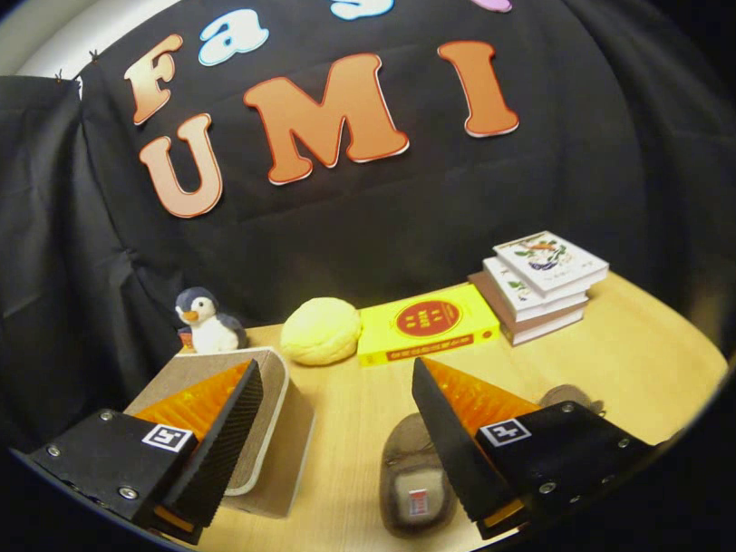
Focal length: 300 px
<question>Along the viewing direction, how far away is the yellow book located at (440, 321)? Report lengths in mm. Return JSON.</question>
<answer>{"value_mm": 544}</answer>
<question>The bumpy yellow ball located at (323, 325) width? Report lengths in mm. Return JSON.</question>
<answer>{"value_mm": 153}</answer>
